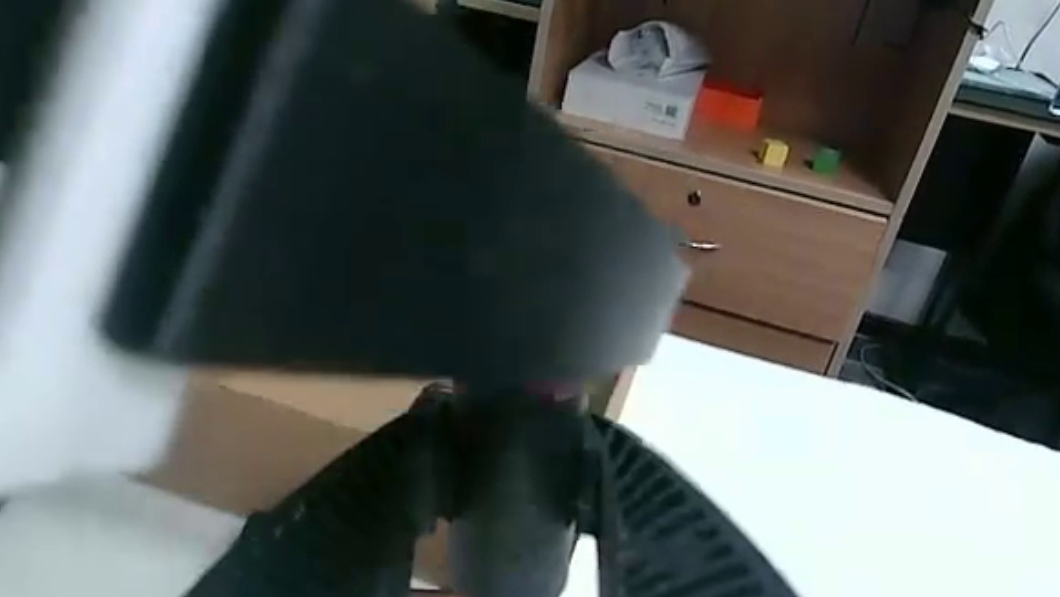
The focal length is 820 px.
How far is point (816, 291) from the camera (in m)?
1.28
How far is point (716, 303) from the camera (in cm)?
134.4
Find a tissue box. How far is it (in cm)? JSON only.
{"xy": [643, 88], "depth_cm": 131.8}
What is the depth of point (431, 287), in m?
0.07
